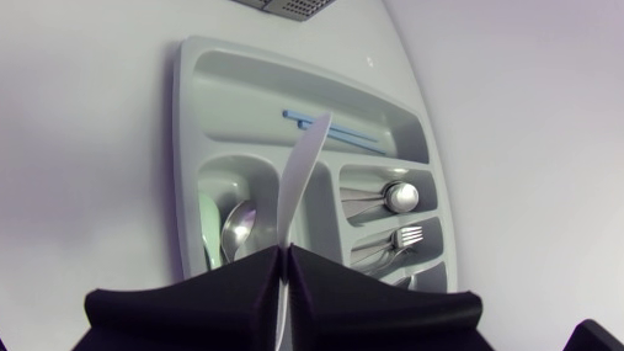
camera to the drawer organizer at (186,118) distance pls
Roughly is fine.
The depth is 15 cm.

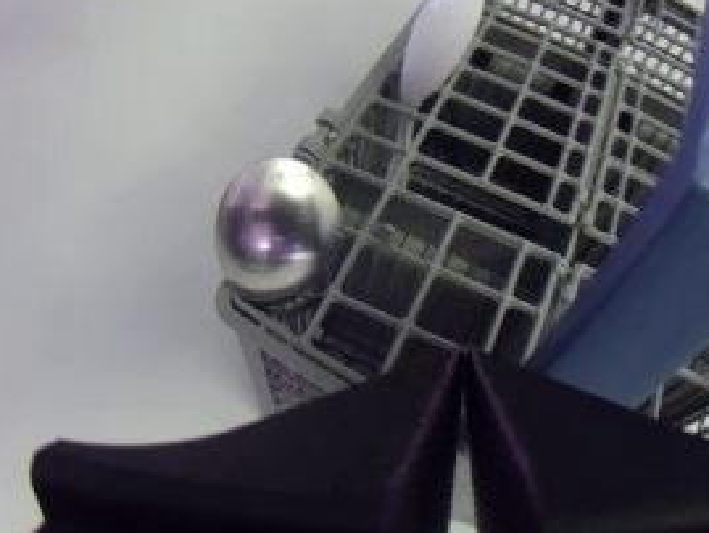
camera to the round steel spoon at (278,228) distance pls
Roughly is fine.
The depth is 14 cm.

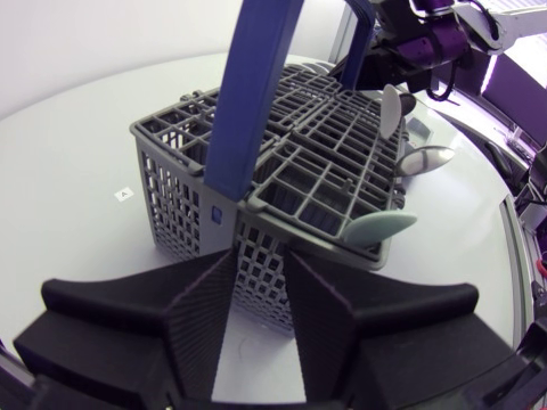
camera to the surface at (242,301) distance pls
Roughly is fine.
The depth is 16 cm.

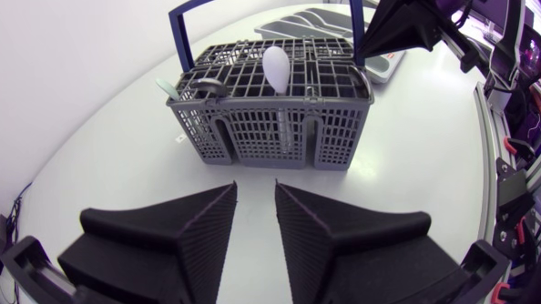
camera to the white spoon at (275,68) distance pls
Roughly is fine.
The depth is 18 cm.

